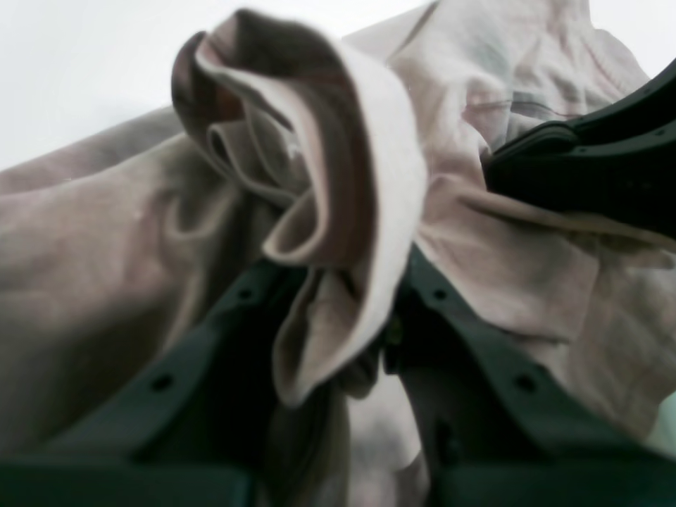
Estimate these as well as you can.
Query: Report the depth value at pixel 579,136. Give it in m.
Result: 0.169
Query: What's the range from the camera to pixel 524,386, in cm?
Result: 6.2
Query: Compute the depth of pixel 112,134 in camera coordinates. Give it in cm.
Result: 15.1
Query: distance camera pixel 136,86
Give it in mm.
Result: 162
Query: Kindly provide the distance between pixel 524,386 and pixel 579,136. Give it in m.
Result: 0.152
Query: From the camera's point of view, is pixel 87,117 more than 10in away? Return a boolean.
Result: false
